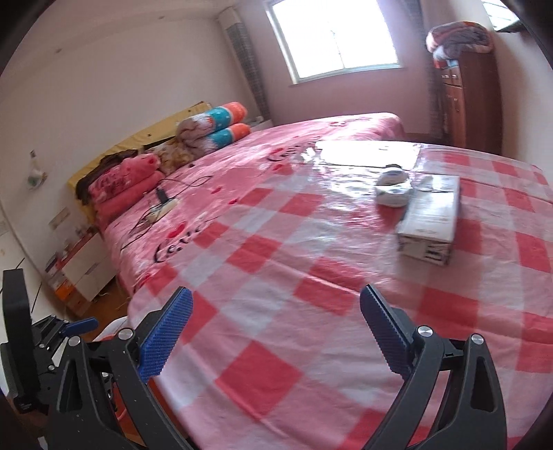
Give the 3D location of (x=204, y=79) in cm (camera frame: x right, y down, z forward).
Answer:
(-99.1, -199.8, 219.7)

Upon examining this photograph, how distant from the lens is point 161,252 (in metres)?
0.57

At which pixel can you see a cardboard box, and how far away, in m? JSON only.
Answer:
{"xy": [432, 215], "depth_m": 0.169}

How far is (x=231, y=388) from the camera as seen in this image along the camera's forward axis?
135 millimetres

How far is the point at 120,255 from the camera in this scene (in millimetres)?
705

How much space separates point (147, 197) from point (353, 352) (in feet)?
5.48

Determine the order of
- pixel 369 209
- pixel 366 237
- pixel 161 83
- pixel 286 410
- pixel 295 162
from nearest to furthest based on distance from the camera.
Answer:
1. pixel 286 410
2. pixel 366 237
3. pixel 369 209
4. pixel 295 162
5. pixel 161 83

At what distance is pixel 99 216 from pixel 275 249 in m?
1.71

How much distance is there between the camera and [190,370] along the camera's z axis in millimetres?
156

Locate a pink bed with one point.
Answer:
(214, 173)

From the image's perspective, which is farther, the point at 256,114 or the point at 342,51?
the point at 256,114

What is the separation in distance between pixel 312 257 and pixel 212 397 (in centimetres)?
17.4

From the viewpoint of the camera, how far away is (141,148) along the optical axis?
1712 millimetres

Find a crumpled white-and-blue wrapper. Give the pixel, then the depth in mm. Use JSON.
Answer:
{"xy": [394, 189], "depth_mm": 244}

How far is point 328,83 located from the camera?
2123 mm

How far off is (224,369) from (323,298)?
11.0 cm

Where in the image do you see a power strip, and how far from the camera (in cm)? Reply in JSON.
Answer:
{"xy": [162, 209], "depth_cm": 86.6}

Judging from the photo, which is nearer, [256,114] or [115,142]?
[115,142]

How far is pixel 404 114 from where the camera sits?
6.047 ft

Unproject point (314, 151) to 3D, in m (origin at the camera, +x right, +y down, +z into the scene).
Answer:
(0.088, -0.191, 0.493)

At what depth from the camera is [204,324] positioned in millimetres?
199
